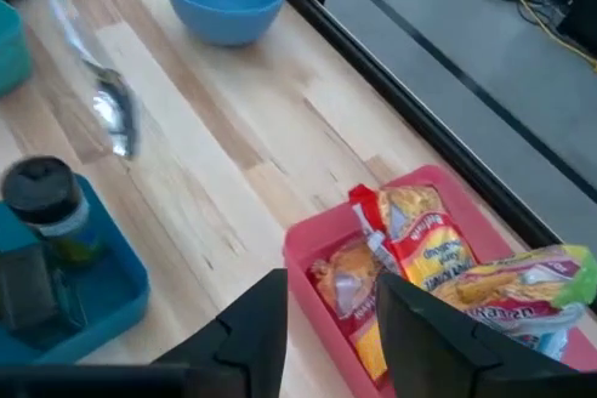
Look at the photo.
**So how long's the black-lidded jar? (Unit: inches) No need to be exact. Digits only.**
4

